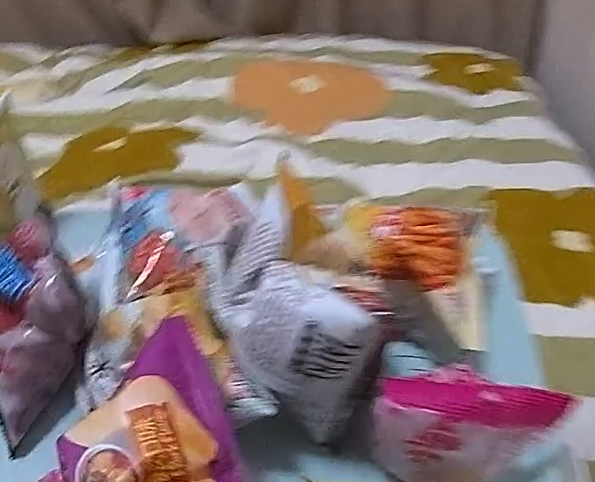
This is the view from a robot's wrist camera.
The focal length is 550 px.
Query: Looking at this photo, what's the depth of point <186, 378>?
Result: 213 mm
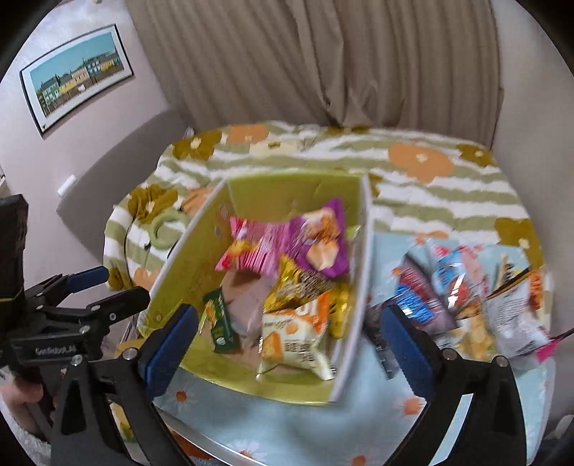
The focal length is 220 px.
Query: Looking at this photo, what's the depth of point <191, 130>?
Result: 1362 mm
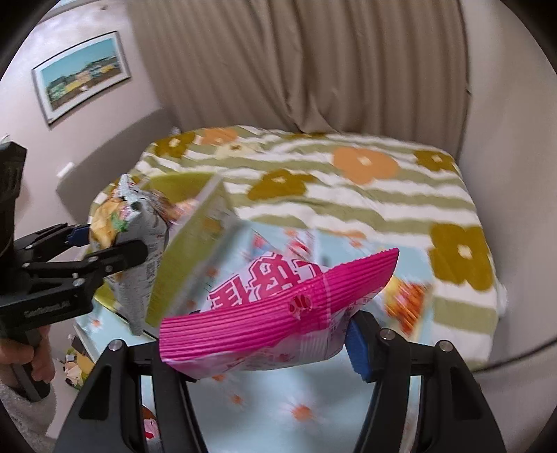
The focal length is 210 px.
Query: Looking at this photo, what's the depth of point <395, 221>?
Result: 624 mm
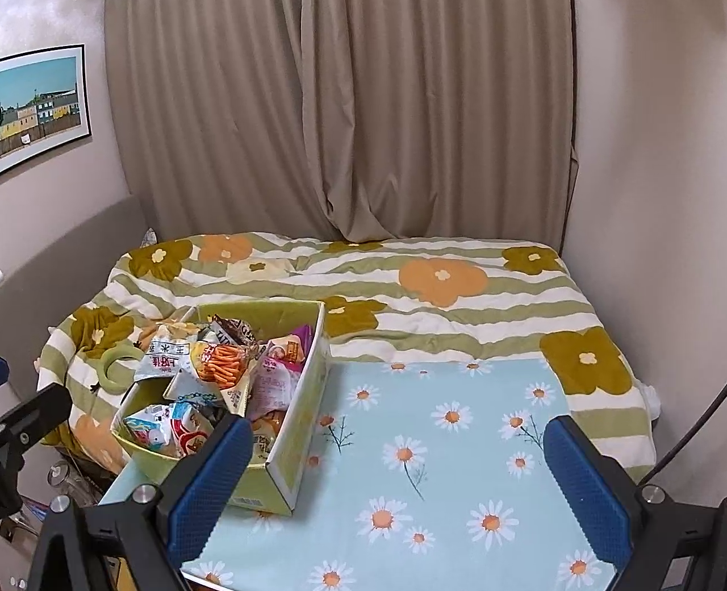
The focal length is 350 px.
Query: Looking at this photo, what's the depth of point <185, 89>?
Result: 1261 mm
